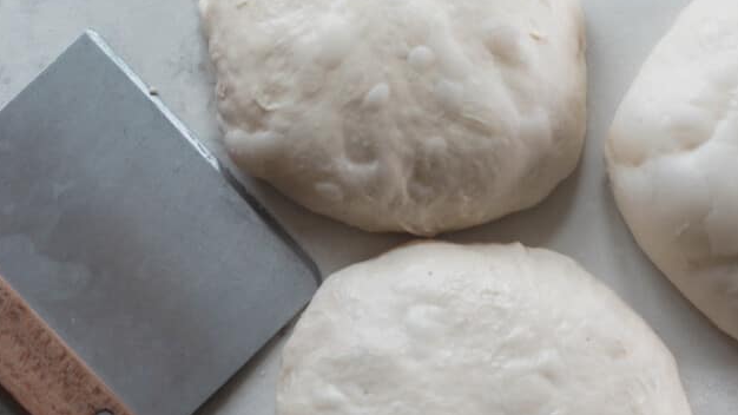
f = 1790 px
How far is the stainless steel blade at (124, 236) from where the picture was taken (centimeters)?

approximately 76.3 cm

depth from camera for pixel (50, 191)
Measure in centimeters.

approximately 76.5 cm

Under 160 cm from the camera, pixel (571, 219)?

yep

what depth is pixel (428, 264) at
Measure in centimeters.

approximately 73.3 cm

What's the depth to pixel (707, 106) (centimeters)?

approximately 72.4 cm

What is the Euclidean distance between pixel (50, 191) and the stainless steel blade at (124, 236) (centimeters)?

approximately 3.7 cm

